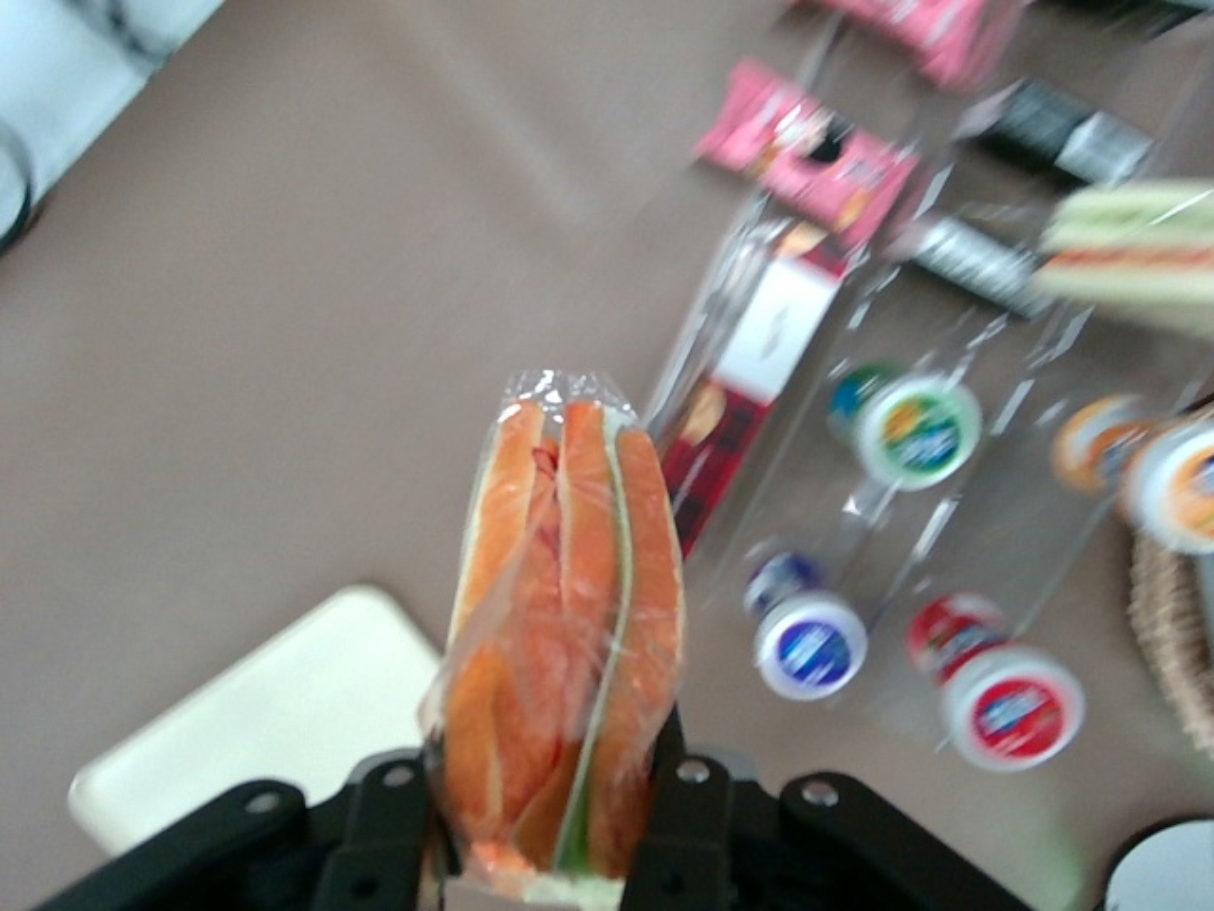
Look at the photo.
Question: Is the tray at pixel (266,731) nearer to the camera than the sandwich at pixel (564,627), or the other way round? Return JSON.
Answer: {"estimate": "sandwich"}

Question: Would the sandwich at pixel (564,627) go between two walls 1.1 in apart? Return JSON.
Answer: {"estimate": false}

